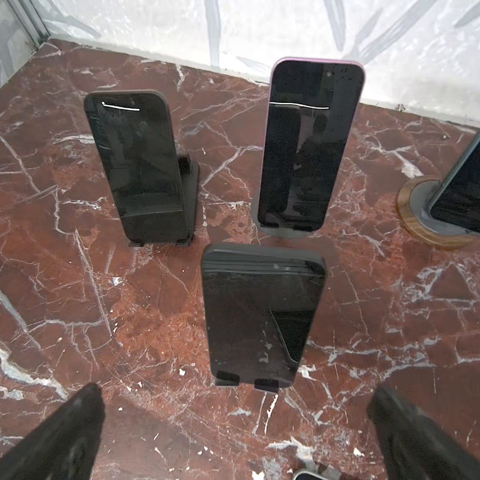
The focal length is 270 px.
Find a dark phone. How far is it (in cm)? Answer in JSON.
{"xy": [136, 166], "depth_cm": 25.6}
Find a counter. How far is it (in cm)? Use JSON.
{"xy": [5, 299], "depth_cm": 31.3}
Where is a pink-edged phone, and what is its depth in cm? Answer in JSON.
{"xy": [309, 145], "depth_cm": 23.7}
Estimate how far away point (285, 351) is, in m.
0.201
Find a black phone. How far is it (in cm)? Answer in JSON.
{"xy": [261, 316], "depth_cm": 17.8}
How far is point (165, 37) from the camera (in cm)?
48.7
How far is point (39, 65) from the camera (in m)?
0.495
